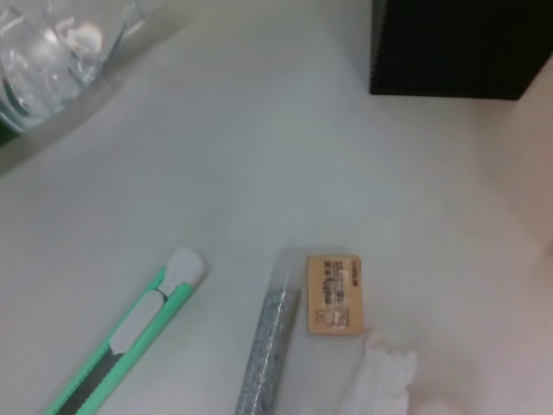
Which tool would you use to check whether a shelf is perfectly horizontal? A spirit level
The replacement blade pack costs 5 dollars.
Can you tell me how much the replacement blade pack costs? The replacement blade pack costs 5 dollars.
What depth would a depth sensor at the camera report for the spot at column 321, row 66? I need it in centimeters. It's 25.9 centimeters away.
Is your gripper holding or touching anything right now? No, nothing in view appears to be held or touched by my gripper.
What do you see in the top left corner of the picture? It is a clear, shiny transparent object that looks like glass or plastic.
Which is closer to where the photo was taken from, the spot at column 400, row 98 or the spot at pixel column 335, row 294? The closer one is the spot at pixel column 335, row 294.
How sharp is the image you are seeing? Slightly blurry and soft
